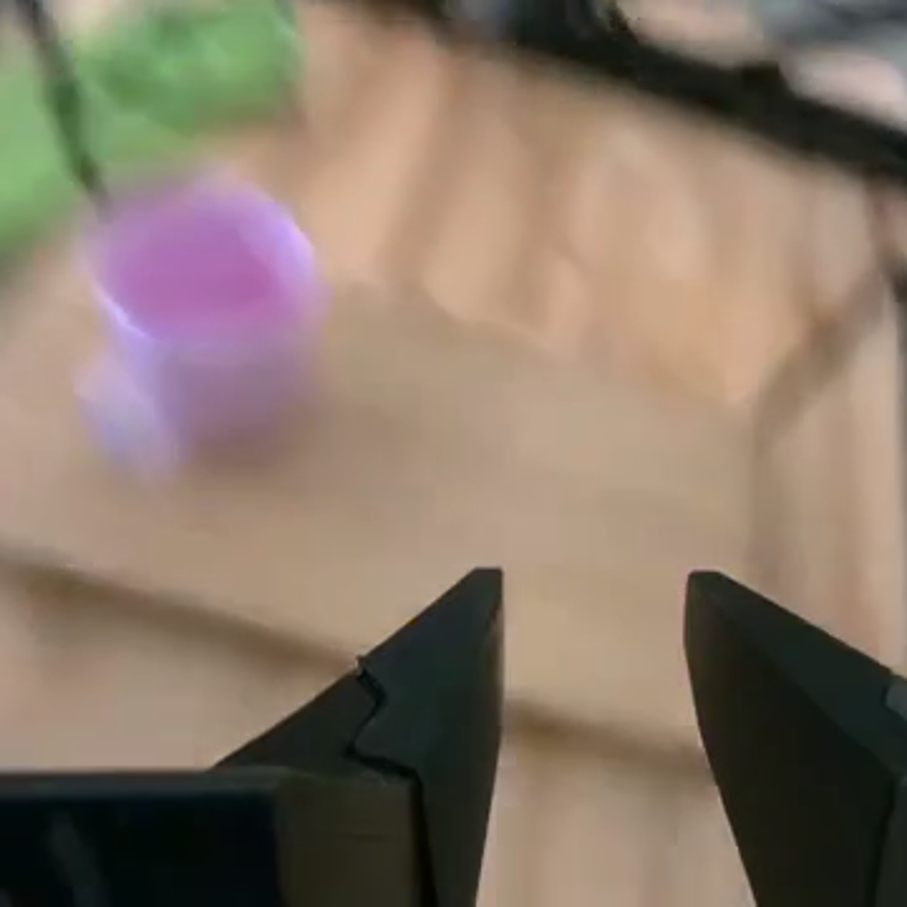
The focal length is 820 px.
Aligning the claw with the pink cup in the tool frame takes 0.159 m left and 0.007 m up.
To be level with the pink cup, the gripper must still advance 0.288 m.
